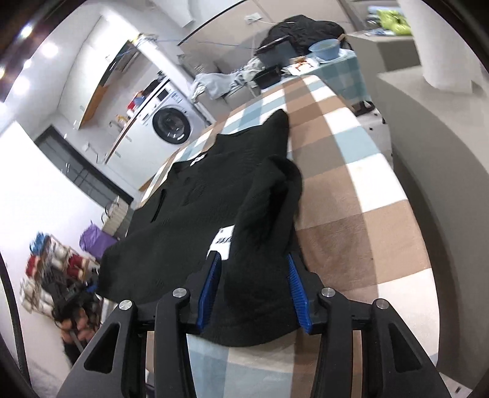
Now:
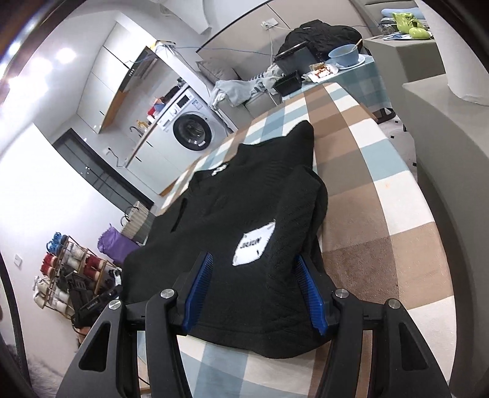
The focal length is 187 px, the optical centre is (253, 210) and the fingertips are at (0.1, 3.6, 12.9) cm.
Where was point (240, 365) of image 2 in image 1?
[223, 356]
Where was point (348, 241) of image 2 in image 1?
[322, 219]
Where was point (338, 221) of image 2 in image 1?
[312, 201]
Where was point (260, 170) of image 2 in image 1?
[237, 158]
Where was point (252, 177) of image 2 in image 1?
[227, 164]
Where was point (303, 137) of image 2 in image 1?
[279, 126]
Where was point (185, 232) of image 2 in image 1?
[165, 222]
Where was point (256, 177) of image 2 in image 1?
[231, 164]
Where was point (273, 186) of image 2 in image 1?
[250, 173]
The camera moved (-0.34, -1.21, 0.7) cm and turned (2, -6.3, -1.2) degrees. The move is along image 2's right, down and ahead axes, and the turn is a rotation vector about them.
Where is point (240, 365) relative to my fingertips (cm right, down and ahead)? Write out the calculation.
Match in image 1: (223, 356)
Lens distortion: too large to triangulate
Depth by eye ≈ 13.5 cm
Right of the camera ≈ -1.2 cm
Down from the camera ≈ 15.0 cm
Offset = (right, down, depth) − fingertips = (-1.2, 15.0, 13.5) − (0.1, 3.6, 12.9) = (-1.3, 11.4, 0.6) cm
Between the fingers? no
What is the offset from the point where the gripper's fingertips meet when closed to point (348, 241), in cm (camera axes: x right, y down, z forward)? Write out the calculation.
Match in image 1: (322, 219)
Lens distortion: too large to triangulate
Depth by eye ≈ 15.0 cm
Right of the camera ≈ 8.5 cm
Down from the camera ≈ 2.8 cm
Offset = (right, down, depth) − fingertips = (8.5, 2.8, 15.0) − (0.1, 3.6, 12.9) = (8.4, -0.8, 2.1) cm
Between the fingers? no
